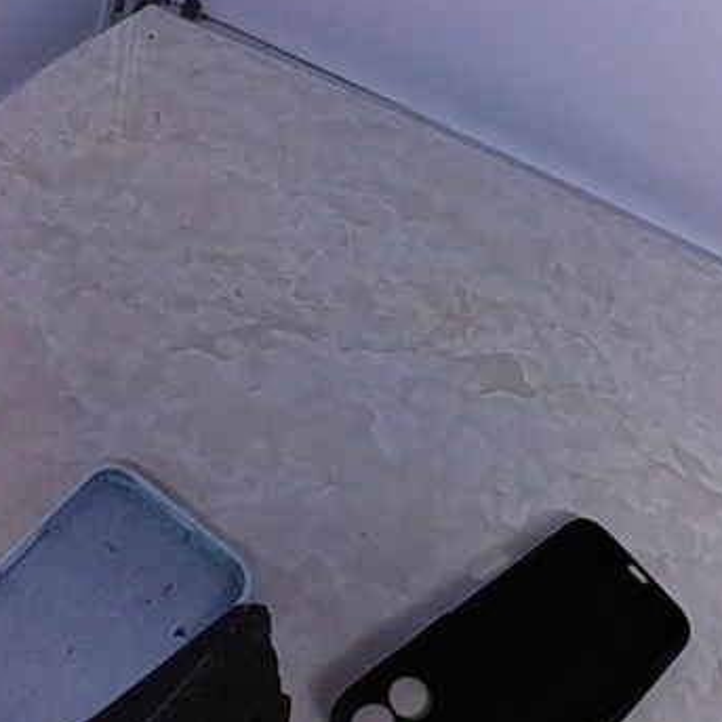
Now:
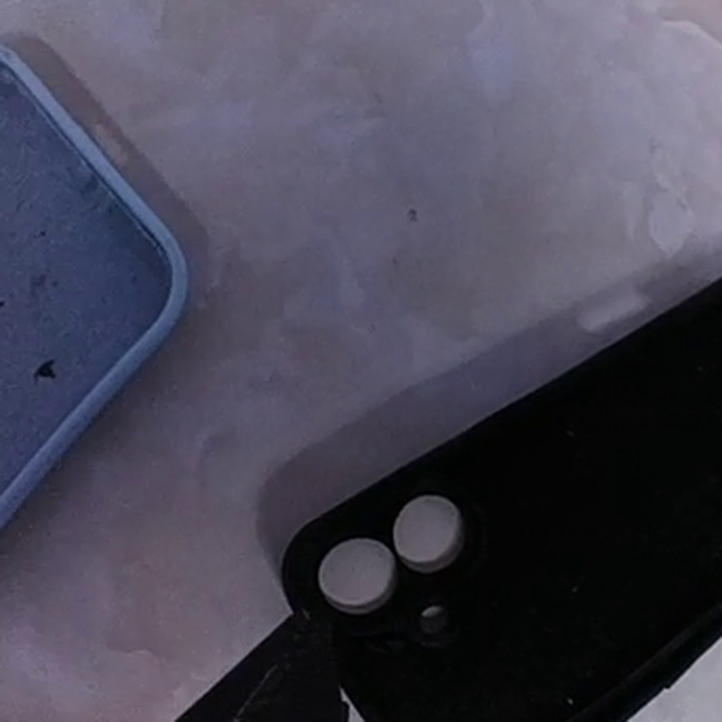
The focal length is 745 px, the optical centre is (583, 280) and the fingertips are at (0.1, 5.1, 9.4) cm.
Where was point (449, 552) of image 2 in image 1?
[424, 708]
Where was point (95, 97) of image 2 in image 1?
[176, 491]
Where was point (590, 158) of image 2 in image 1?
[456, 485]
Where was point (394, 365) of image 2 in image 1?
[370, 611]
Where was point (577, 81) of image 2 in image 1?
[440, 444]
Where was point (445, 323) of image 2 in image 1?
[394, 586]
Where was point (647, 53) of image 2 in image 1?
[479, 417]
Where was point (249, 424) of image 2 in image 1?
[297, 652]
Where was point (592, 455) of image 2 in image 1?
[496, 643]
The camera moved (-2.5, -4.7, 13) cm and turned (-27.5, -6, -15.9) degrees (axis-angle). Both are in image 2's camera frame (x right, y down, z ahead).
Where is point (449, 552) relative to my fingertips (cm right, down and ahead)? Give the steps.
Same point in image 1: (424, 708)
Lens distortion: too large to triangulate
Estimated depth ≈ 14.9 cm
Right of the camera ≈ -2.8 cm
Down from the camera ≈ 5.8 cm
Offset = (right, down, depth) - fingertips = (-2.8, 5.8, 14.9) - (0.1, 5.1, 9.4) = (-2.9, 0.7, 5.5) cm
Between the fingers? no
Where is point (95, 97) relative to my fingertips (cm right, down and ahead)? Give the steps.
Same point in image 1: (176, 491)
Lens distortion: too large to triangulate
Estimated depth ≈ 13.1 cm
Right of the camera ≈ -10.3 cm
Down from the camera ≈ -3.9 cm
Offset = (right, down, depth) - fingertips = (-10.3, -3.9, 13.1) - (0.1, 5.1, 9.4) = (-10.4, -9.0, 3.7) cm
Between the fingers? no
